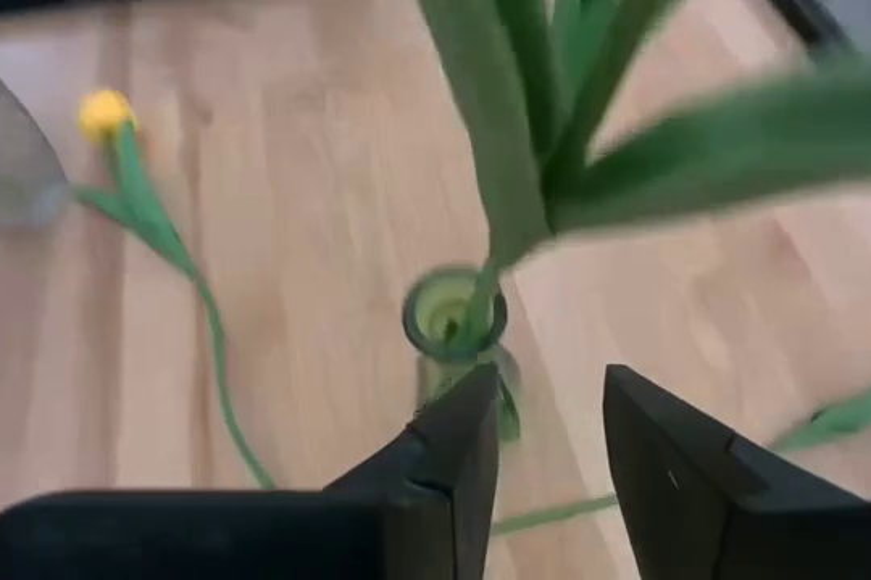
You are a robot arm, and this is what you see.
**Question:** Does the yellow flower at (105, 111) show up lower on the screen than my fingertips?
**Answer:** No.

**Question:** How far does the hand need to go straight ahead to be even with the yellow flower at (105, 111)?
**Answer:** 26 centimeters.

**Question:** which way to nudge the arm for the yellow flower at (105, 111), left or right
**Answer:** Left.

